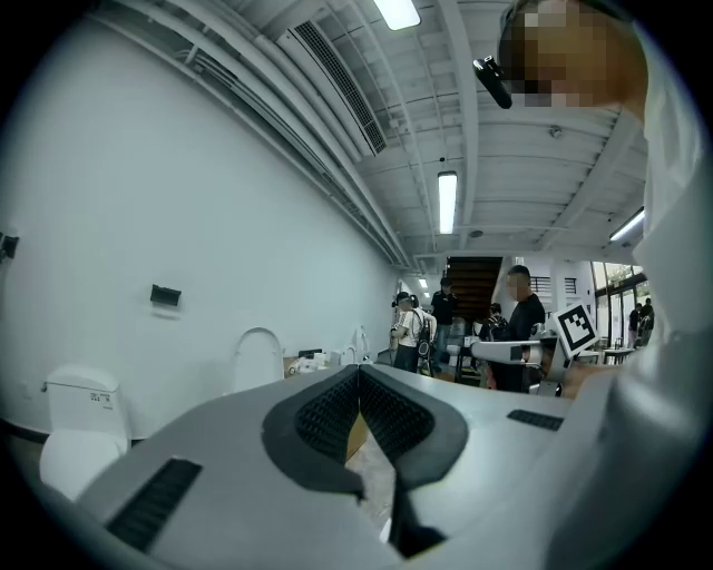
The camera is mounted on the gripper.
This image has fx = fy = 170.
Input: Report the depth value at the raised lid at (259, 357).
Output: 38.2 inches
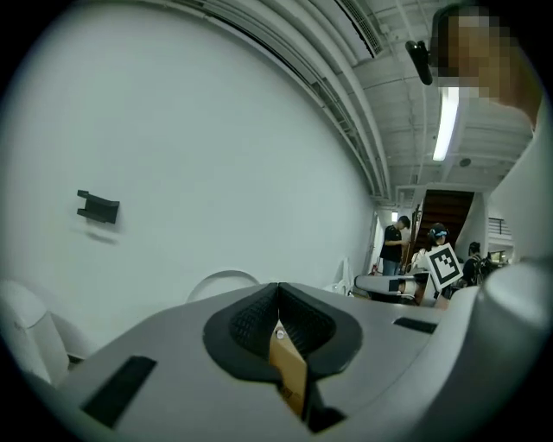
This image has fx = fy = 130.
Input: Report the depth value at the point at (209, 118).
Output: 20.8 inches
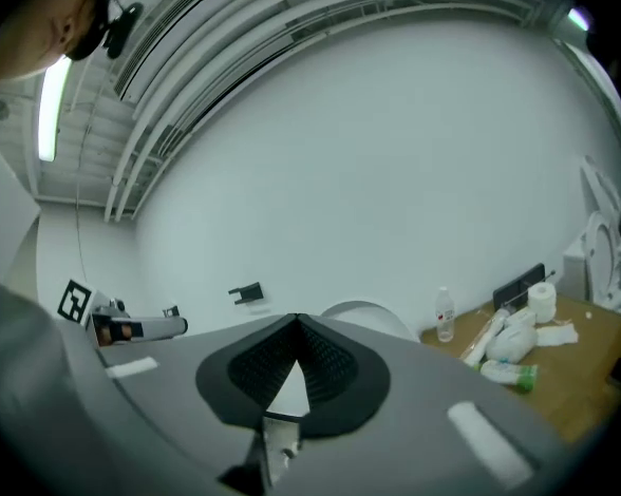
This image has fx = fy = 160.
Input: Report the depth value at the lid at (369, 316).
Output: 17.5 inches
